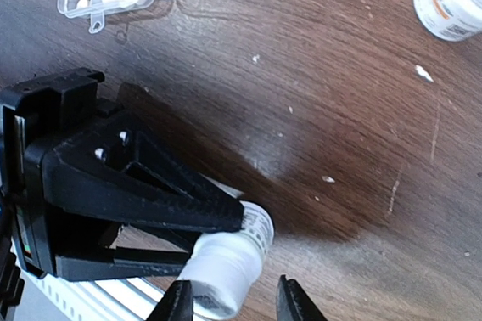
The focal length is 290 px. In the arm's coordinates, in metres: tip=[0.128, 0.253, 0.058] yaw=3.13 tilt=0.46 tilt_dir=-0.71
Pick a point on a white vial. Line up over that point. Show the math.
White vial: pixel (222, 268)
Spot straight below the gripper: (234, 293)
Gap right in the picture ≈ -0.005 m
Gap up in the picture ≈ 0.008 m
Picture right, in the arm's axes = (cos(yaw), sin(yaw)) = (cos(3.13), sin(3.13)) = (-1.000, 0.012)
Picture up, in the arm's axes = (-sin(yaw), cos(yaw)) = (-0.012, -1.000)
Move = gap right × picture right + gap up × picture up = -0.005 × (-1.000, 0.012) + 0.008 × (-0.012, -1.000) = (0.005, -0.008) m
Goal = tip + move = (0.128, 0.253) + (0.005, -0.008) = (0.133, 0.245) m
Distance to move = √(0.005² + (-0.008)²) = 0.009 m
Lined up before moving (within 0.02 m)? 0.009 < 0.02, so yes
